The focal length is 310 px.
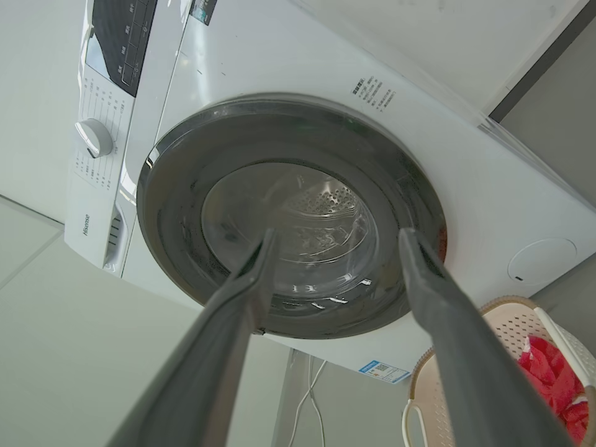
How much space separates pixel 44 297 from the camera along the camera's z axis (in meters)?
1.279

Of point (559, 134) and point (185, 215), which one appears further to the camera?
point (559, 134)

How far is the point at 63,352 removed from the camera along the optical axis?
1201 mm

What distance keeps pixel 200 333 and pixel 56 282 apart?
1585 mm

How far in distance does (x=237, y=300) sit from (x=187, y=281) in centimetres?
54.9

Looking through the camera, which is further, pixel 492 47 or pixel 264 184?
pixel 492 47

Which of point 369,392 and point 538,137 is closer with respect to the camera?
point 538,137

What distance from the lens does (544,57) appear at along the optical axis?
0.752 metres

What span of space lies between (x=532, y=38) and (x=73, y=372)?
6.005ft

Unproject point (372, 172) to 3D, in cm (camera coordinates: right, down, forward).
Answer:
(9.7, -6.7, 39.2)

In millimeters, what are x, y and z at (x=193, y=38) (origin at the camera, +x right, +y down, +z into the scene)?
(-124, -220, 374)

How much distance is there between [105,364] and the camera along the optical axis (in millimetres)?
1219

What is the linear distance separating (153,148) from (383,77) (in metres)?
0.313

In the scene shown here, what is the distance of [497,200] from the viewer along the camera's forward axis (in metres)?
0.423

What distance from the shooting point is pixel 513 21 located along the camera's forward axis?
72.5 centimetres

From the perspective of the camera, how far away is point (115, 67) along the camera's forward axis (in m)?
0.420

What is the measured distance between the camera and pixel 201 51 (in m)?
0.380

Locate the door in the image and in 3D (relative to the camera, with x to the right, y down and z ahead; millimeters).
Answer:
(293, 198), at (-9, -43, 548)
